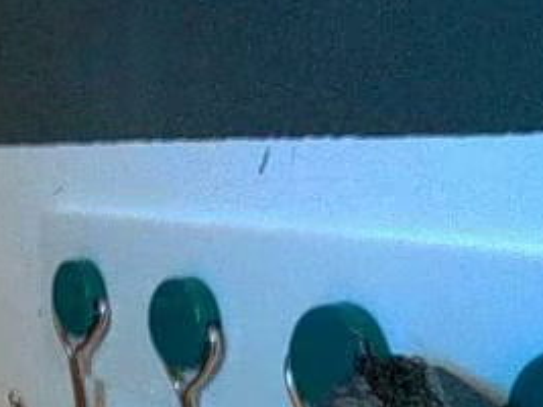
- What depth does the camera see pixel <375, 98> at? I need it in cm. Reply in plain English.
- Relative to the camera, pixel <375, 98> sits at a depth of 13.7 centimeters.
- Which is farther from the spot the photo was taken from, pixel <413, 96> or the teal hooks located at <184, 324>? Reply in plain English.
- Given pixel <413, 96> and the teal hooks located at <184, 324>, the farther one from the lens is the teal hooks located at <184, 324>.
- Pixel <90, 84> and pixel <474, 171>: which of them is farther from the lens? Reply in plain English.
- In this photo, of pixel <90, 84> and pixel <474, 171>, the more distant one is pixel <90, 84>.
- How far does the teal hooks located at <184, 324> sit from pixel <179, 367>? I need it in cm. Reply in plain English.
- The distance separating pixel <179, 367> and the teal hooks located at <184, 324> is roughly 1.0 centimeters.
- Give me the direct distance from pixel <15, 119> to pixel <413, 96>. I need it in cm. Reply in plain English.
- Straight-line distance, pixel <15, 119> to pixel <413, 96>: 13.6 centimeters.
- I'd like to know the distance between pixel <90, 84> and pixel <360, 125>. I need it in cm. Reply in plain English.
- The Euclidean distance from pixel <90, 84> to pixel <360, 125> measures 8.7 centimeters.
